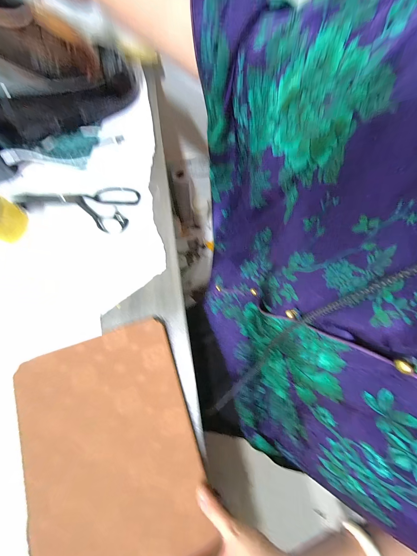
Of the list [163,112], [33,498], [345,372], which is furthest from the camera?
[163,112]

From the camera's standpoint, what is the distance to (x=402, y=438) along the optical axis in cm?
14.5

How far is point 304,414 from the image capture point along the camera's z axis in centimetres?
21.5

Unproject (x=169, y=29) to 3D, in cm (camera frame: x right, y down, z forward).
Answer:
(-6.0, -38.7, 32.5)

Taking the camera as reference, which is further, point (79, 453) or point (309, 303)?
point (79, 453)

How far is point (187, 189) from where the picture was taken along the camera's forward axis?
953 mm

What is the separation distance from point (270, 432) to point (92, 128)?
631 millimetres

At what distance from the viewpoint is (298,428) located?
0.731ft

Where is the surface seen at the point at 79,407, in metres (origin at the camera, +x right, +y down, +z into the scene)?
(-0.190, 0.190, 0.307)

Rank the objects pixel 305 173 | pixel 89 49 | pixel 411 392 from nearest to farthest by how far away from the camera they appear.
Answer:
pixel 411 392, pixel 305 173, pixel 89 49

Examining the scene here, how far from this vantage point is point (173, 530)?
269 millimetres

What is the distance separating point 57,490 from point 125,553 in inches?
4.70

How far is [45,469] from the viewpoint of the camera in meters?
0.29

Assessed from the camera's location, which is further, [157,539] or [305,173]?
[157,539]

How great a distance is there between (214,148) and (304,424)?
405 mm

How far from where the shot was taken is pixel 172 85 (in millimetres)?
567

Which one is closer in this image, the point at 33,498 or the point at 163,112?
the point at 33,498

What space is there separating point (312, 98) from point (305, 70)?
2.5cm

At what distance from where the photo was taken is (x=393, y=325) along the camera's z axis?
0.15 meters

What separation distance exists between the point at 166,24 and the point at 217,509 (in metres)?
0.69

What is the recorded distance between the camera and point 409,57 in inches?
5.49

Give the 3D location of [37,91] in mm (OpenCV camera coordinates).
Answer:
(-302, -329, 368)

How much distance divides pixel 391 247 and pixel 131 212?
1.261 ft
